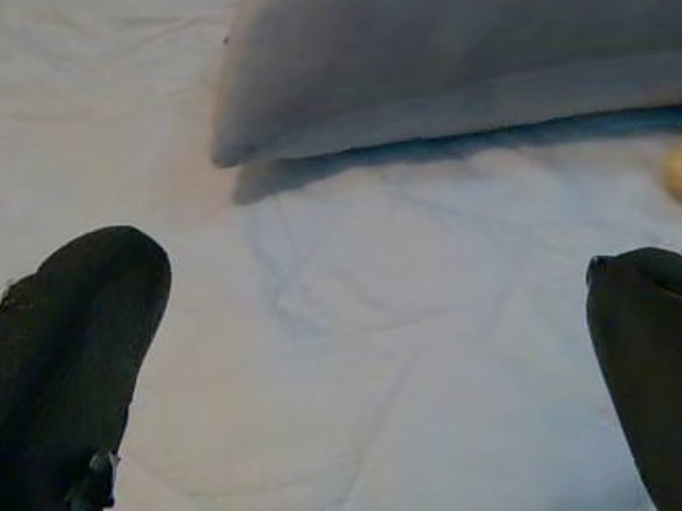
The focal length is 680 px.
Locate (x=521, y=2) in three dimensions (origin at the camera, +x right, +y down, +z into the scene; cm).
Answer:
(10.2, -14.3, 37.8)

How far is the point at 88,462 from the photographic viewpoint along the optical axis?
0.239 ft

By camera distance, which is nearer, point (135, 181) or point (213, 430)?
point (213, 430)

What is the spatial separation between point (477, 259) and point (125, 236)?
307mm

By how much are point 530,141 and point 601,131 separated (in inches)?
1.78

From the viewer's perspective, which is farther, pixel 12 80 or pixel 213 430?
pixel 12 80

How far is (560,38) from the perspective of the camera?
384mm

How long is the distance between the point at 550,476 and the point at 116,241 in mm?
266

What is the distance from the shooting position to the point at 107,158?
0.53 metres

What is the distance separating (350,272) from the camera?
15.42 inches

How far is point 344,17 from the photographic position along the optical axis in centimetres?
39.6

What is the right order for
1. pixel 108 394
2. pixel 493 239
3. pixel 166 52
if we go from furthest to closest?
1. pixel 166 52
2. pixel 493 239
3. pixel 108 394

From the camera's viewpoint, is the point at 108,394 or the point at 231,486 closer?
the point at 108,394

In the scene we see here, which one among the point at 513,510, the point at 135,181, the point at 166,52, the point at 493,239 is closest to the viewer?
the point at 513,510

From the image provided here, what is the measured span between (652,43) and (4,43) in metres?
0.70

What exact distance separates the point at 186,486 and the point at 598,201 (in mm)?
272

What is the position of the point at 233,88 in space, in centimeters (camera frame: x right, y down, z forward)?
(-6.8, -10.5, 42.4)

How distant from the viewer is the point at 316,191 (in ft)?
1.47

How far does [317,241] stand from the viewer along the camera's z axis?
1.363 feet

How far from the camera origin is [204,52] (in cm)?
64.5

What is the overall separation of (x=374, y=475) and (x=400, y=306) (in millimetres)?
94

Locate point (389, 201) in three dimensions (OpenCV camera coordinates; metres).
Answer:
(0.030, -0.034, 0.429)

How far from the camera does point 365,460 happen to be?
1.032 ft
